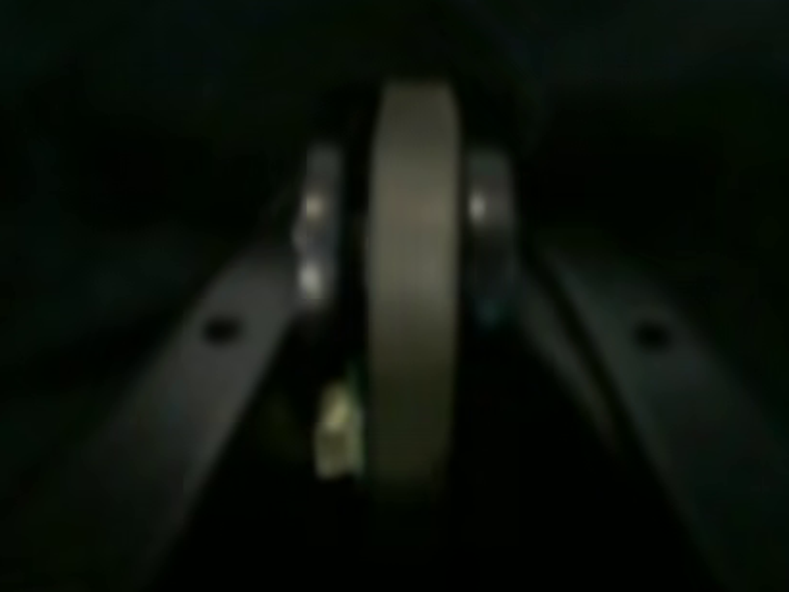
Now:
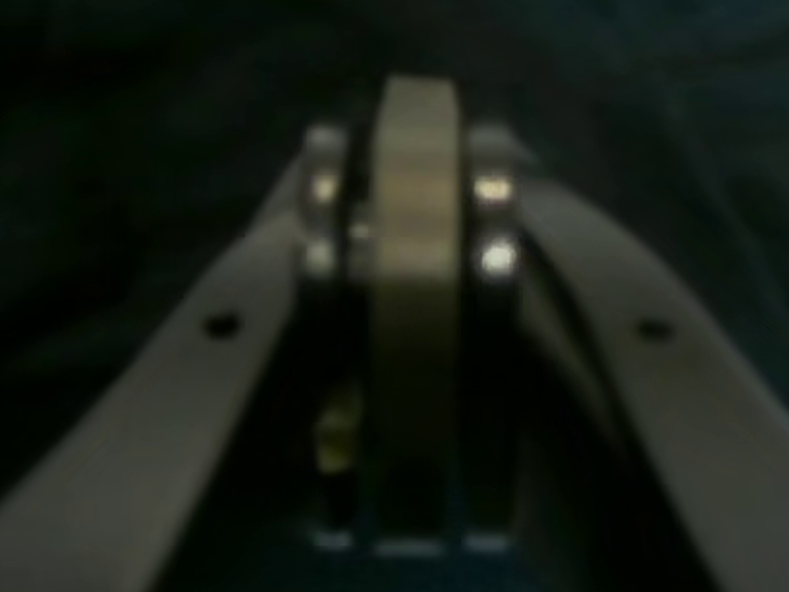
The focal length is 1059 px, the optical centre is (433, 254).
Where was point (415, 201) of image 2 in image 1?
moved
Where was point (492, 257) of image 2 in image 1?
moved
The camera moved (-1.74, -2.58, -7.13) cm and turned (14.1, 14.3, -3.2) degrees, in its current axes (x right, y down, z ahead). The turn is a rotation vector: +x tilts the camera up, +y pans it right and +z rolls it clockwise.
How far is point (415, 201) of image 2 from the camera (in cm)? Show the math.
In image 1: it moved, so can't triangulate
Estimated depth ≈ 9.6 cm
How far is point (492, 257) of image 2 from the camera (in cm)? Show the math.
In image 1: it moved, so can't triangulate
Estimated depth ≈ 9.4 cm
